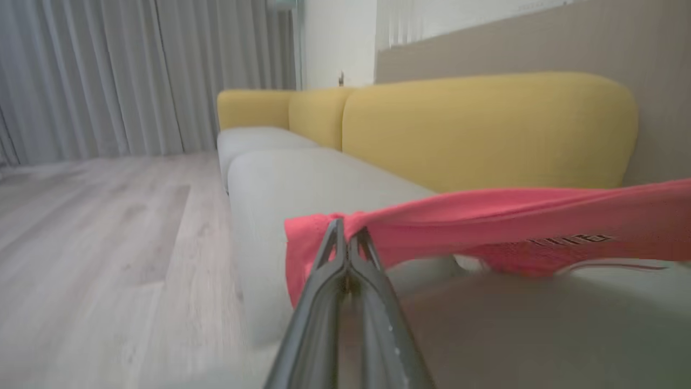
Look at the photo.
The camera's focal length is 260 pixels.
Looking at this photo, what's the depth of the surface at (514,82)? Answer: Depth: 0.65 m.
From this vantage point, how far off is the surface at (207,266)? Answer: Depth: 1.01 m.
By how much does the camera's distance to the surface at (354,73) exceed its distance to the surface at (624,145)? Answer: The gap is 1.34 m.
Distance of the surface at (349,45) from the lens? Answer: Somewhere near 1.92 m.
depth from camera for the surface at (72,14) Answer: About 2.26 m.
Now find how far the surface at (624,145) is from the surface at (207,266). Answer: 1.31 m or so.
